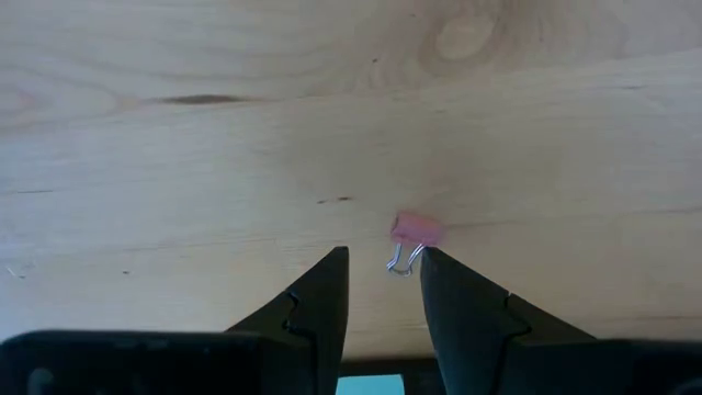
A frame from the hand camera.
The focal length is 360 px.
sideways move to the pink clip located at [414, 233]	1.0 centimetres right
